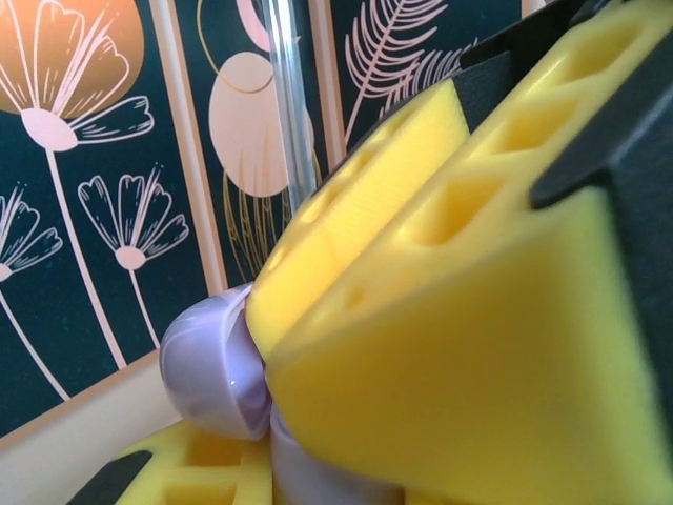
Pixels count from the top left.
Input: Of the two, pixel [90, 388] and pixel [443, 120], which is closest to the camera?
Output: Pixel [443, 120]
Input: Estimate the distance that separates pixel [96, 207] and pixel [90, 388]. (in meters)
Output: 0.218 metres
Input: Depth reading at pixel [255, 47], in meters?
Output: 0.733 metres
Input: between pixel [96, 207] and pixel [159, 371] which is further from camera
Output: Pixel [159, 371]
